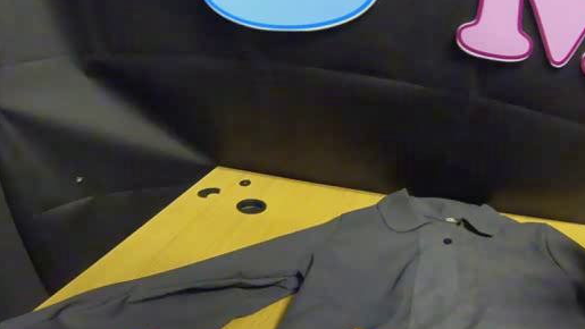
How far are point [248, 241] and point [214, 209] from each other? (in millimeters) 121
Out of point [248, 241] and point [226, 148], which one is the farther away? point [226, 148]
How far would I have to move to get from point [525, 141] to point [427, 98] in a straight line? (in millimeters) 190
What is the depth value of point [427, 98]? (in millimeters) 525
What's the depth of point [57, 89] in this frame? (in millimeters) 627
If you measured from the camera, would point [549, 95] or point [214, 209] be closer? point [549, 95]
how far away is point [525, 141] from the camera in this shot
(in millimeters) 511
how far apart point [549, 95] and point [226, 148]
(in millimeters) 608
